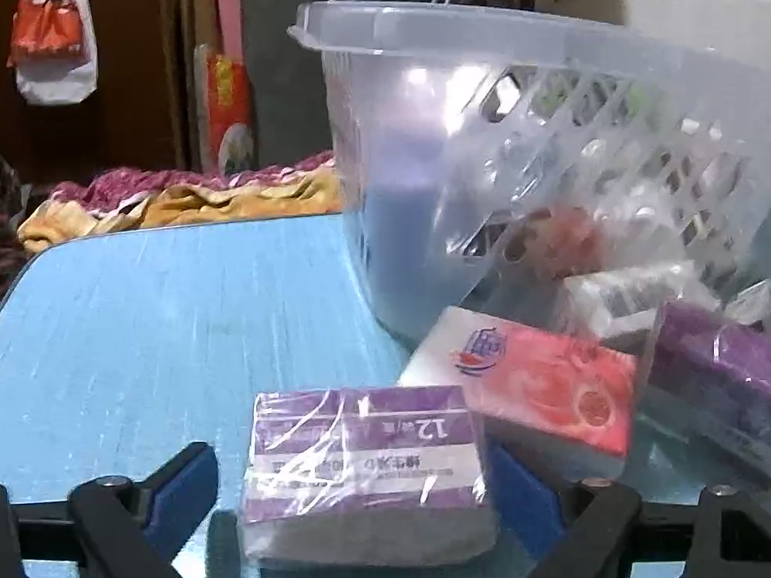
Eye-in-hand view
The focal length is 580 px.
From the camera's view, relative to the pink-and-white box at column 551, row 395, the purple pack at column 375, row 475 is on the left.
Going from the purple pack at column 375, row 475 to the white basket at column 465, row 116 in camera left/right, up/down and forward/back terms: 3.1 cm to the right, 10.0 cm up and 4.6 cm forward.
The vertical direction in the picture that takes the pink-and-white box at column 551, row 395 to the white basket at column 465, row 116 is up.
